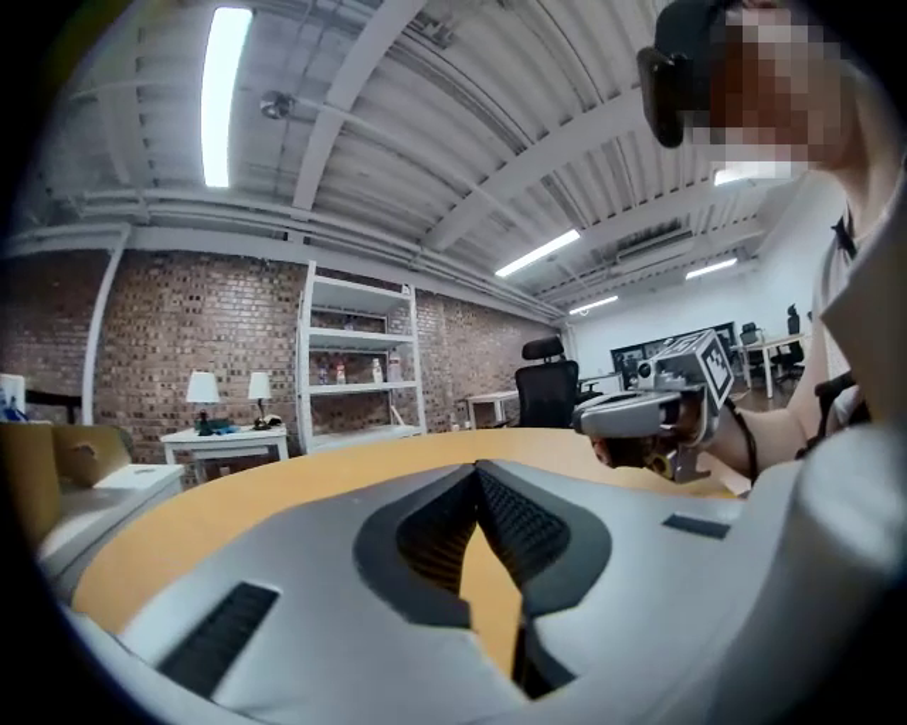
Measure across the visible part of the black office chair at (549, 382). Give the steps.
Actual size ~ 48.2 cm
Endpoints: (514, 381), (577, 383)
Size in pixels = sqrt((577 - 514)**2 + (383 - 381)**2) = 63 px
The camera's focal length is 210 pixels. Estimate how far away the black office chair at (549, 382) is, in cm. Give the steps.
Distance from the camera = focal length * actual size / size in pixels = 210 * 48.2 / 63 = 160.7 cm
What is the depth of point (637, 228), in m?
2.156
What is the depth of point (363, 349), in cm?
212.0
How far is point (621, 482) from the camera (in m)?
0.249
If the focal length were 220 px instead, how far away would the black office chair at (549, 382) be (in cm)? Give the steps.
Distance from the camera = focal length * actual size / size in pixels = 220 * 48.2 / 63 = 168.3 cm
